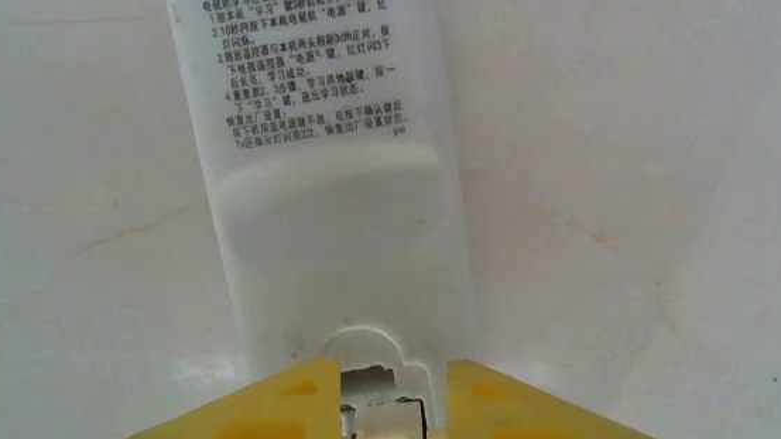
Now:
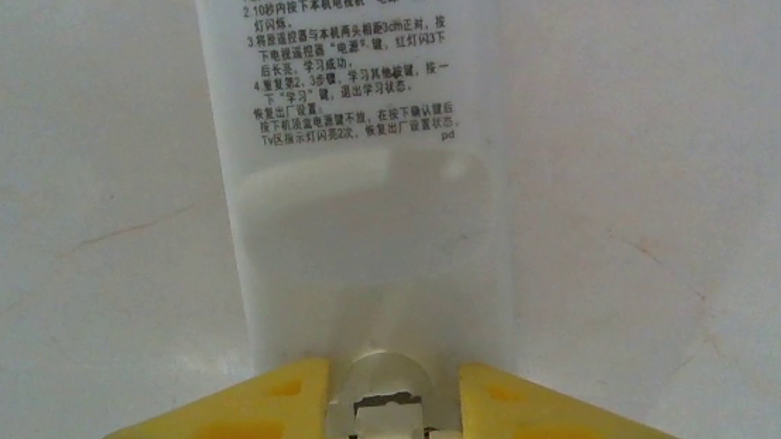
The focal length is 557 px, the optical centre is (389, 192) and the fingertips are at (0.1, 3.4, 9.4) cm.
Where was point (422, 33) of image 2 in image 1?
[370, 41]
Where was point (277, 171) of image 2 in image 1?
[250, 172]
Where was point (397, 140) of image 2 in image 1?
[354, 137]
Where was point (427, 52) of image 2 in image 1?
[375, 58]
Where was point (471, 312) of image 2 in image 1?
[434, 298]
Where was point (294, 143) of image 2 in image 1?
[263, 145]
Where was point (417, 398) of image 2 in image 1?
[389, 371]
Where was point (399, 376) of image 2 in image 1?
[372, 351]
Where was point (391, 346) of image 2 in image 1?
[363, 323]
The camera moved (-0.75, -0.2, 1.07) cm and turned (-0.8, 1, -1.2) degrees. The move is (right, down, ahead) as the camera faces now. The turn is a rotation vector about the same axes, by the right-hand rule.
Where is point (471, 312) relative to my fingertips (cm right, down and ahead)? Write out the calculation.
Match in image 1: (434, 298)
Lens distortion: small
With the camera's turn undone = (434, 298) rotated by (0.8, -1, 1.2) degrees = (422, 291)
Shift in x = 422 - 471 = -49 px
Pixels from centre = 422 - 389 = 33 px
Depth = (focal length × move right - pixels from centre × move ahead) / shift = (557 × (-0.75) - 33 × 1.07) / (-49) = (-417.75 - 35.31) / (-49) = -453.06 / (-49) = 9.2 cm
Right of the camera = (x - centre x) × depth / focal length = (471 - 389) × 9.2 / 557 = 1.4 cm
Down from the camera = (y - centre y) × depth / focal length = (312 - 192) × 9.2 / 557 = 2.0 cm
Offset = (right, down, depth) - fingertips = (1.4, 2.0, 9.2) - (0.1, 3.4, 9.4) = (1.3, -1.4, -0.2) cm
Is that point where the fingertips would close? maybe
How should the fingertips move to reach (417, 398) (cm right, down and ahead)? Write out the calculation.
Match in image 1: (389, 371)
Lens distortion: small
With the camera's turn undone = (389, 371) rotated by (0.8, -1, 1.2) degrees = (376, 362)
Shift in x = 376 - 417 = -41 px
Pixels from centre = 376 - 389 = -13 px
Depth = (focal length × move right - pixels from centre × move ahead) / shift = (557 × (-0.75) - (-13) × 1.07) / (-41) = (-417.75 - (-13.91)) / (-41) = -403.84 / (-41) = 9.8 cm
Right of the camera = (x - centre x) × depth / focal length = (417 - 389) × 9.8 / 557 = 0.5 cm
Down from the camera = (y - centre y) × depth / focal length = (398 - 192) × 9.8 / 557 = 3.6 cm
Offset = (right, down, depth) - fingertips = (0.5, 3.6, 9.8) - (0.1, 3.4, 9.4) = (0.4, 0.2, 0.4) cm
Is that point where the fingertips would close? yes
